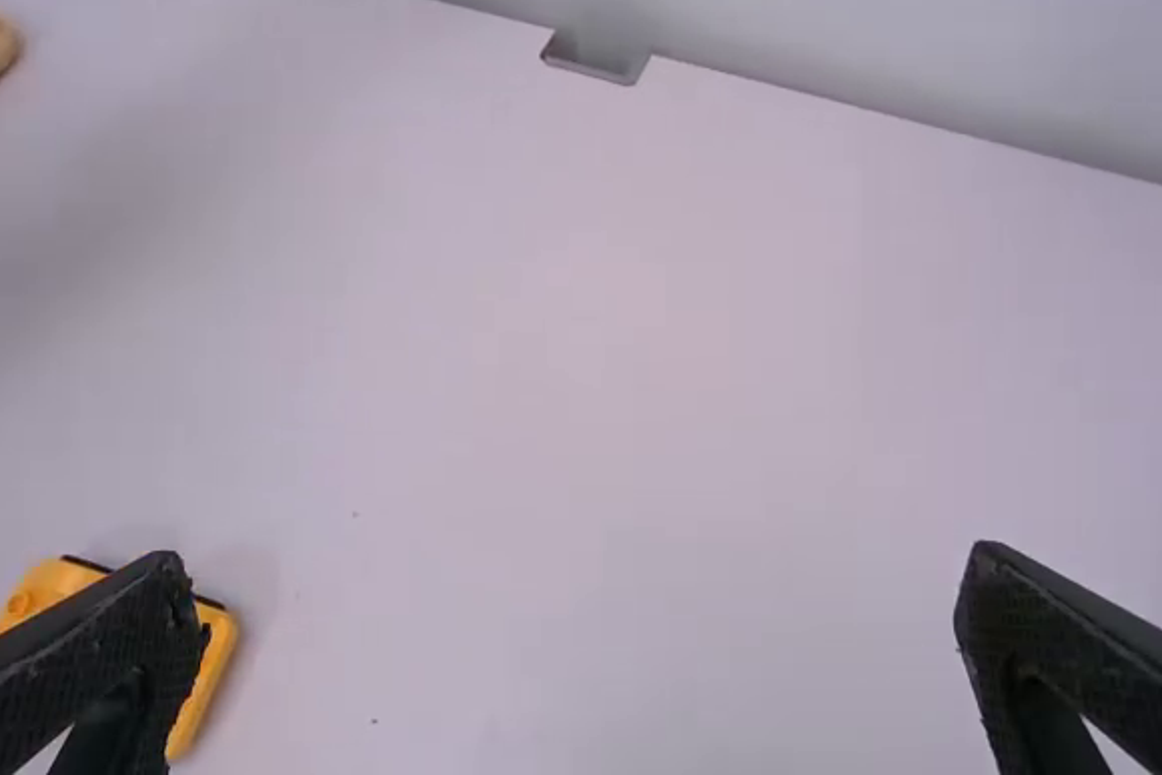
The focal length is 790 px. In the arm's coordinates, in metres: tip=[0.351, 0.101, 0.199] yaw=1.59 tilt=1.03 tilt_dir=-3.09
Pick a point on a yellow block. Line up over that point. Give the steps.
Yellow block: pixel (55, 579)
Spot straight below the gripper: (618, 742)
Error right in the image ≈ -0.222 m
Error up in the image ≈ 0.056 m
Image right, in the arm's axes = (cos(yaw), sin(yaw)) = (cos(1.59), sin(1.59)) = (-0.019, 1.000)
Image up, in the arm's axes = (-sin(yaw), cos(yaw)) = (-1.000, -0.019)
Move = error right × image right + error up × image up = -0.222 × (-0.019, 1.000) + 0.056 × (-1.000, -0.019) = (-0.052, -0.223) m
New position = tip + move = (0.351, 0.101) + (-0.052, -0.223) = (0.299, -0.122) m
Distance to move = √((-0.052)² + (-0.223)²) = 0.229 m
Lined up before the move (within 0.02 m)? 0.229 ≥ 0.02, so no
